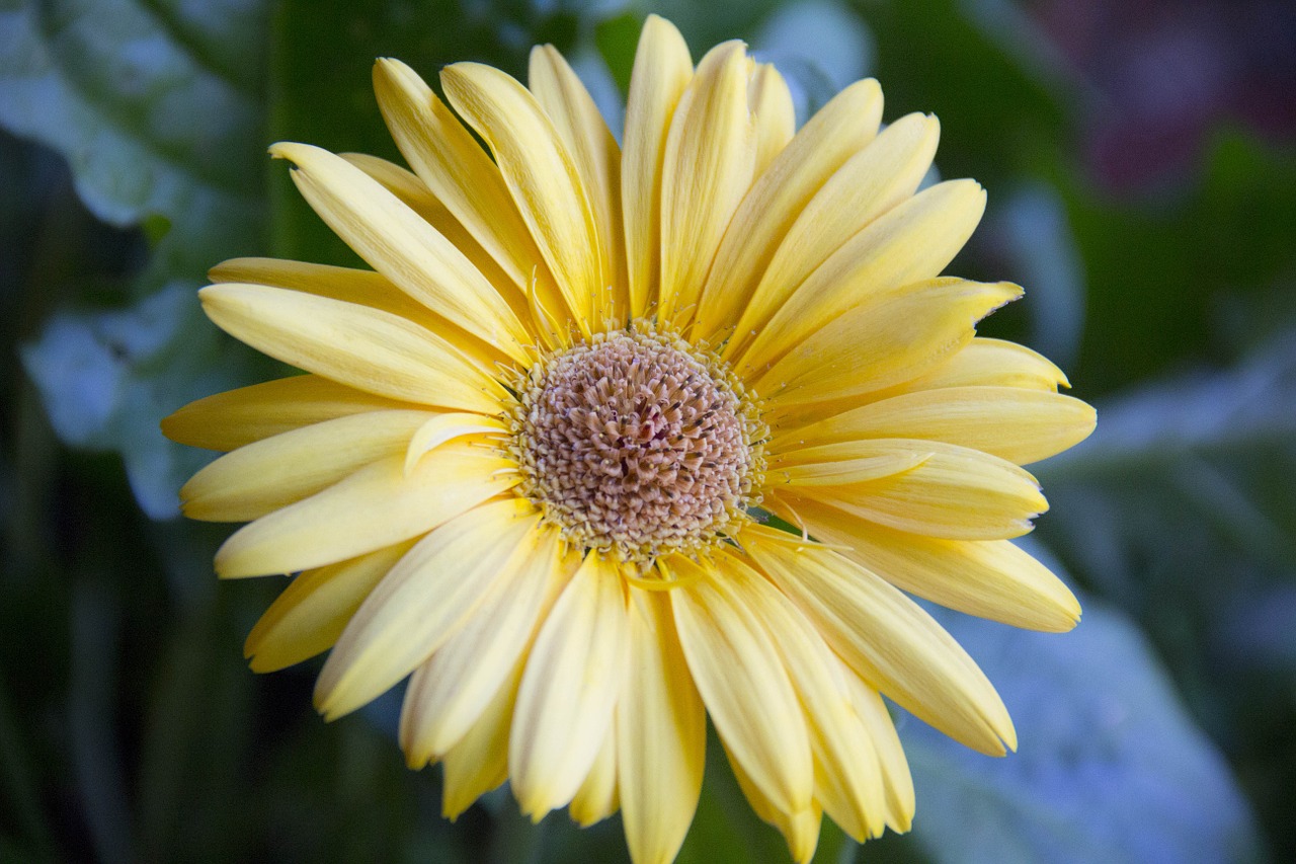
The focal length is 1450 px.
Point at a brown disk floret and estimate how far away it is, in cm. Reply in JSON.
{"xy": [637, 444], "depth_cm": 15.4}
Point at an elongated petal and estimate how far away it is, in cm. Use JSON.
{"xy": [967, 420], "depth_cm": 13.1}
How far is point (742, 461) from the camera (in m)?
0.156
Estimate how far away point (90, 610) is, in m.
0.179
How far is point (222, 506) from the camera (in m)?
0.116
